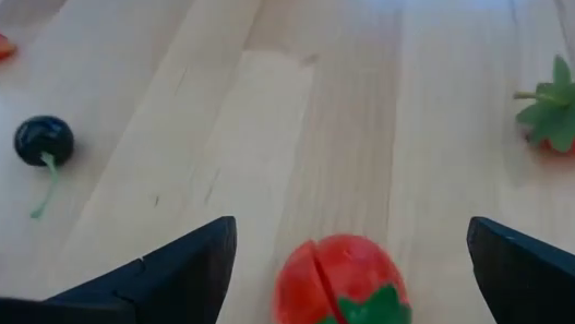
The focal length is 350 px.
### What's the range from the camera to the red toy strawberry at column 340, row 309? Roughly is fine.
0.10 m.

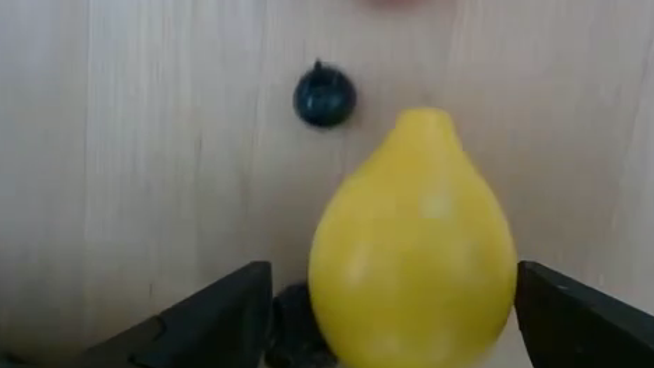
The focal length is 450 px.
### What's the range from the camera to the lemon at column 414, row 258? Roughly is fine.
0.09 m.

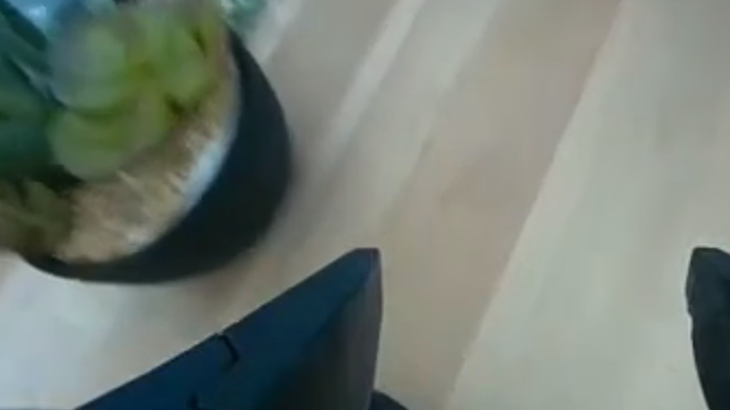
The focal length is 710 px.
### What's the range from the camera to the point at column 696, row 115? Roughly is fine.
0.23 m.

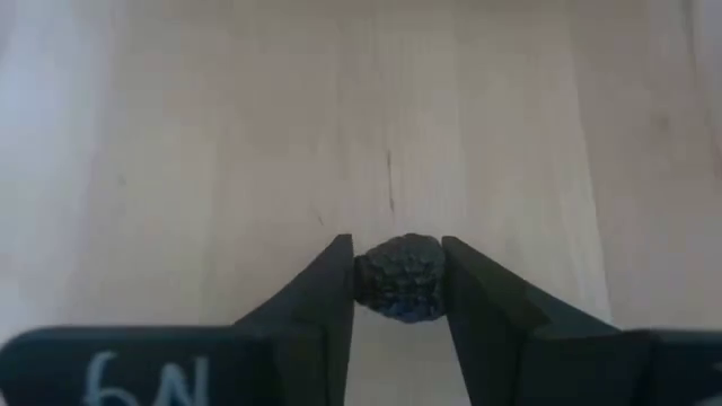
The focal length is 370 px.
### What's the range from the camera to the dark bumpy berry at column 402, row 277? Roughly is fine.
0.09 m.

